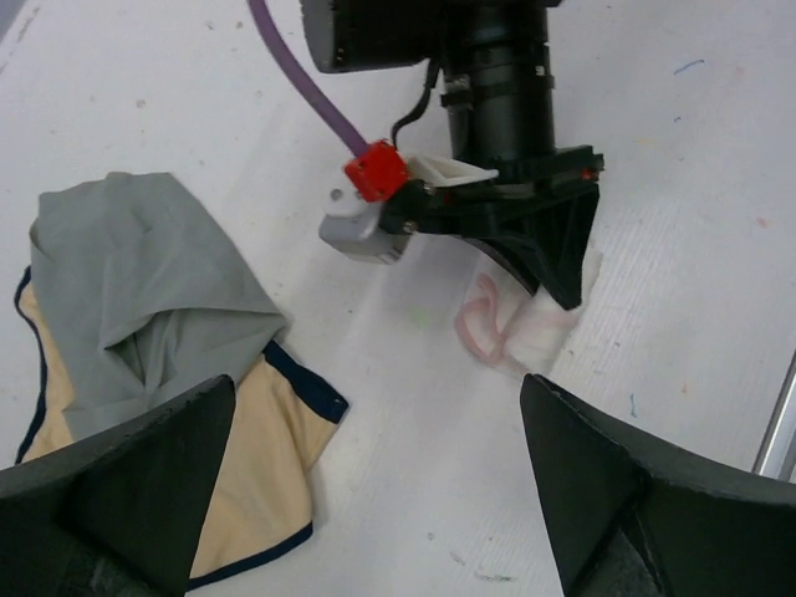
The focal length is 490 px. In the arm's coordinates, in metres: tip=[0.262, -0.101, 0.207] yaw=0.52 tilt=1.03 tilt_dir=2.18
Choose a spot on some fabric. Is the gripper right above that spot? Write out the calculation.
Fabric: pixel (515, 332)
Where the gripper would land: (430, 387)
Offset right in the image ≈ 0.059 m
Offset up in the image ≈ 0.037 m
Image right, in the arm's axes = (cos(yaw), sin(yaw)) = (cos(0.52), sin(0.52)) = (0.868, 0.497)
Image up, in the arm's axes = (-sin(yaw), cos(yaw)) = (-0.497, 0.868)
Move = offset right × image right + offset up × image up = 0.059 × (0.868, 0.497) + 0.037 × (-0.497, 0.868) = (0.033, 0.061) m
New position = tip + move = (0.262, -0.101) + (0.033, 0.061) = (0.295, -0.040) m
Distance to move = √(0.033² + 0.061²) = 0.069 m
Lined up (within 0.02 m)? 0.069 ≥ 0.02, so no
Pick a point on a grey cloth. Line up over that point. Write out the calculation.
Grey cloth: pixel (156, 307)
Where the gripper would land: (430, 387)
Offset right in the image ≈ -0.194 m
Offset up in the image ≈ 0.054 m
Image right, in the arm's axes = (cos(yaw), sin(yaw)) = (cos(0.52), sin(0.52)) = (0.868, 0.497)
Image up, in the arm's axes = (-sin(yaw), cos(yaw)) = (-0.497, 0.868)
Move = offset right × image right + offset up × image up = -0.194 × (0.868, 0.497) + 0.054 × (-0.497, 0.868) = (-0.195, -0.050) m
New position = tip + move = (0.262, -0.101) + (-0.195, -0.050) = (0.067, -0.151) m
Distance to move = √((-0.195)² + (-0.050)²) = 0.201 m
Lined up before moving (within 0.02 m)? 0.201 ≥ 0.02, so no
